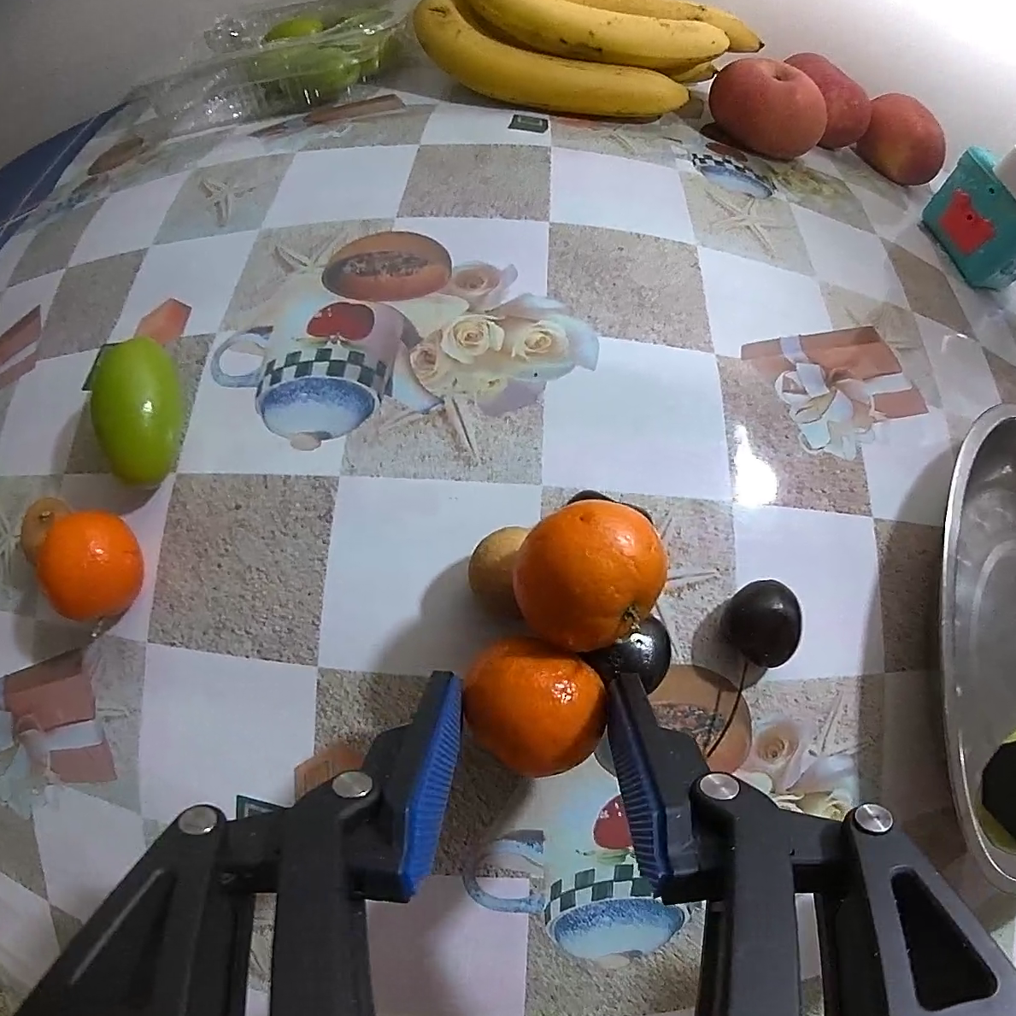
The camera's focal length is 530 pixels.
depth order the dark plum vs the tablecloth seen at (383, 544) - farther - the tablecloth
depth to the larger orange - 107 millimeters
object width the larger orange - 35 millimeters
